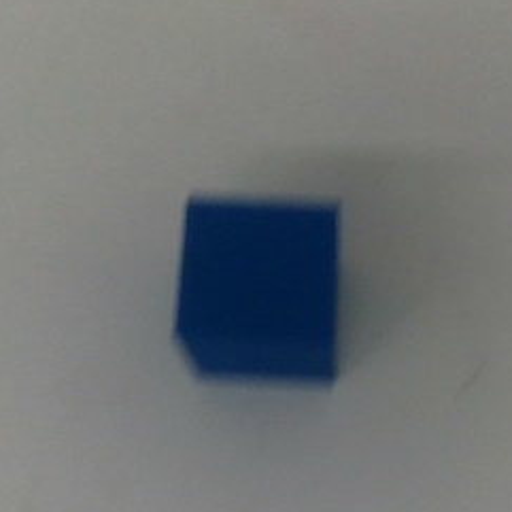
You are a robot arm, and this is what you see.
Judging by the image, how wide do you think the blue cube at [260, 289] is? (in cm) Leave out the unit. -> 4.9
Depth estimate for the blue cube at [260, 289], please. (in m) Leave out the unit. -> 0.297
